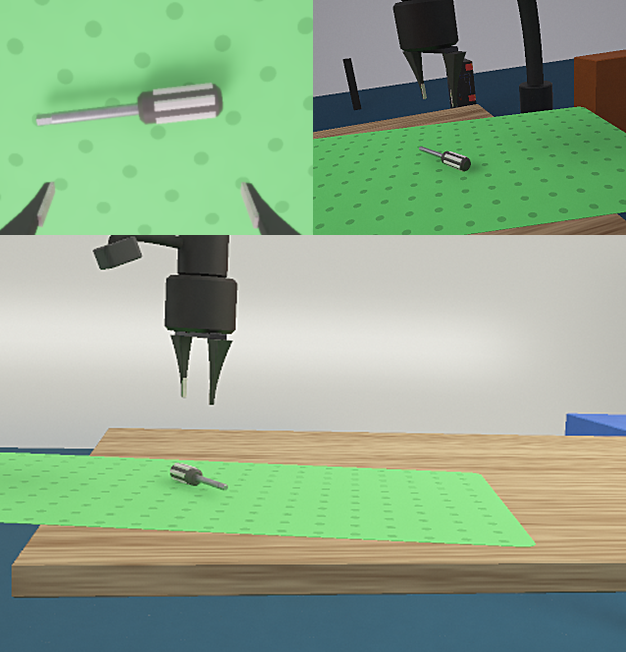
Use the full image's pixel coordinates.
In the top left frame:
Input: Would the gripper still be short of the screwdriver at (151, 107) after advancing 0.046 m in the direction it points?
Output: yes
